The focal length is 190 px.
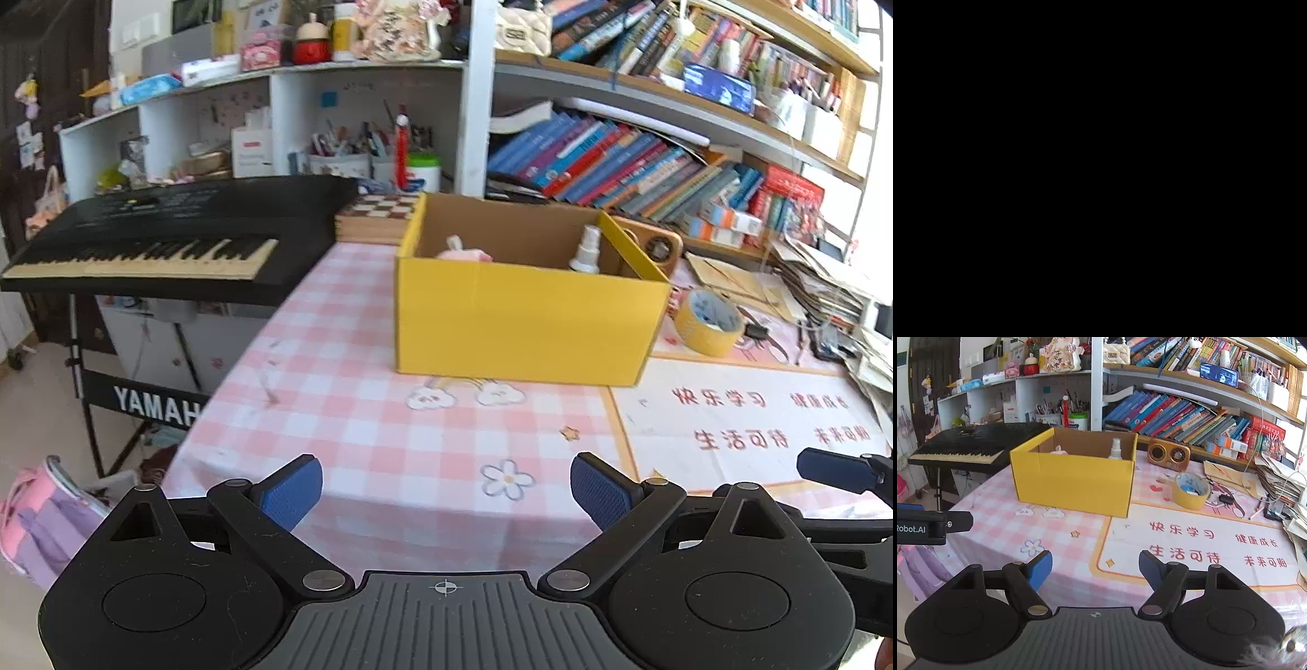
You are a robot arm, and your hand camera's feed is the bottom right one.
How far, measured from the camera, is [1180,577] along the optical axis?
76 millimetres

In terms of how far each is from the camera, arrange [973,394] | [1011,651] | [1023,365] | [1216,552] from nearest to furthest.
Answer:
1. [1011,651]
2. [1216,552]
3. [1023,365]
4. [973,394]

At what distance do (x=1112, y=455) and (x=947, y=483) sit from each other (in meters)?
1.983

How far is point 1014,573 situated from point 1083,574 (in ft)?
0.664

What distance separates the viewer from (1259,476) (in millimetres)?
591

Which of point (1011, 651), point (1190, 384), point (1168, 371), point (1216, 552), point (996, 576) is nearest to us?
point (1011, 651)

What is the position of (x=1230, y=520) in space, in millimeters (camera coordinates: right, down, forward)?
(307, 38, 390)

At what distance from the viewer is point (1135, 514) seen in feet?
1.288

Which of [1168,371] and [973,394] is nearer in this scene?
[1168,371]

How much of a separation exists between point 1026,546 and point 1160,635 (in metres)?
0.298

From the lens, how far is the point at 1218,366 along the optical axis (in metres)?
0.492

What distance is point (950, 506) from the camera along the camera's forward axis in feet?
3.275

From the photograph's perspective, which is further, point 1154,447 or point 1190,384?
point 1190,384

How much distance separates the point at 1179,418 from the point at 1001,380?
880 mm

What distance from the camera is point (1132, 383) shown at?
808 mm

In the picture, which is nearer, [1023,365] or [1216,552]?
[1216,552]

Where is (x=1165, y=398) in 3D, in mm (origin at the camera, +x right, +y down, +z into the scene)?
(262, -425, 675)

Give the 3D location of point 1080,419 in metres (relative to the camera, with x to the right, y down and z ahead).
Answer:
(-0.091, -0.370, 0.803)

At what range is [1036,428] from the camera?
0.744 meters

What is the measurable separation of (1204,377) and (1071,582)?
0.779 m

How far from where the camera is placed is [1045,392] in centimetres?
96.8

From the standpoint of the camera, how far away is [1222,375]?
1.646 ft

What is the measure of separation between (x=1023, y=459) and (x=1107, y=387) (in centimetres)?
72.9
